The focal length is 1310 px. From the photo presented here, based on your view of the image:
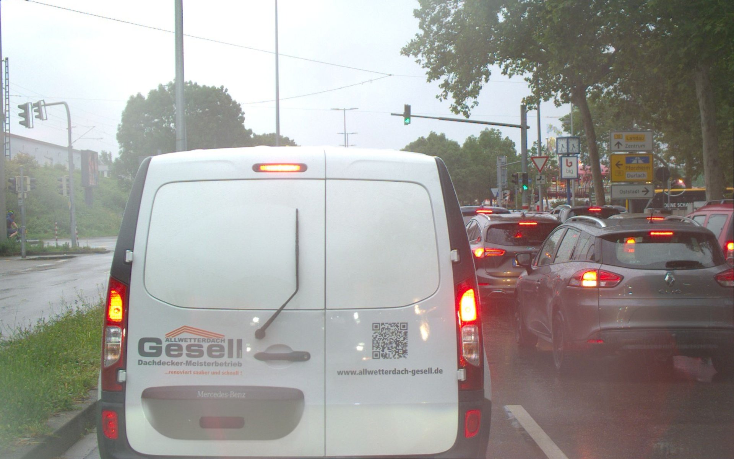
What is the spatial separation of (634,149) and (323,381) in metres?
39.2

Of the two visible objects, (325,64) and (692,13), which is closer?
(325,64)

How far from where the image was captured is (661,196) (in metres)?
43.5

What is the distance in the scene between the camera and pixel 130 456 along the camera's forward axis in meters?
5.45

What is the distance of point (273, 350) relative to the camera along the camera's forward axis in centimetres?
546

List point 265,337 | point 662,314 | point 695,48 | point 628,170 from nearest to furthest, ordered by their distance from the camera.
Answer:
point 265,337
point 662,314
point 695,48
point 628,170

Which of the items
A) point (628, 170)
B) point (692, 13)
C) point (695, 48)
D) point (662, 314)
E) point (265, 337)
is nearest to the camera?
point (265, 337)

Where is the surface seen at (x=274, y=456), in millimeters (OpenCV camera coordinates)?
(-374, 958, 5448)

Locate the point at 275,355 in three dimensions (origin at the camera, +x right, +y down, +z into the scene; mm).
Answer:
(-373, 545, 5482)

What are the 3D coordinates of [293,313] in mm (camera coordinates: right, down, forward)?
(-296, 364, 5448)

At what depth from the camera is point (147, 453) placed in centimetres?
550

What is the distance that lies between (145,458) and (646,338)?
22.6 feet

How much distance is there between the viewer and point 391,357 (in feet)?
18.0

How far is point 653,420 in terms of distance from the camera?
37.0 ft

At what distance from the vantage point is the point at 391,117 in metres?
5.50

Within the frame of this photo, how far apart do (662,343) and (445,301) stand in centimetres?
621

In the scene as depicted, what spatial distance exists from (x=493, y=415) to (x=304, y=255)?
104 centimetres

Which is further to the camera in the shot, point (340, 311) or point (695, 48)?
point (695, 48)

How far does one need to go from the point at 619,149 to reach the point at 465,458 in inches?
1529

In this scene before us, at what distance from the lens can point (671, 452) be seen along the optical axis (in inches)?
446

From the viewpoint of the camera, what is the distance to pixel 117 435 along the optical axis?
17.9 ft

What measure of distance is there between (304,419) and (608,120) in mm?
39321
